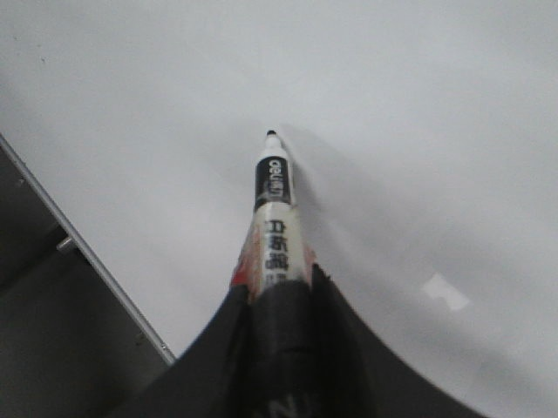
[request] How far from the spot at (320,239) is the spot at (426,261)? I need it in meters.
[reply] 0.055
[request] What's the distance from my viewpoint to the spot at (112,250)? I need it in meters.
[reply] 0.377
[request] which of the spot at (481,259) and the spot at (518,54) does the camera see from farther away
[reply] spot at (481,259)
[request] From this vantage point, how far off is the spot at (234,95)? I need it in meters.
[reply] 0.223
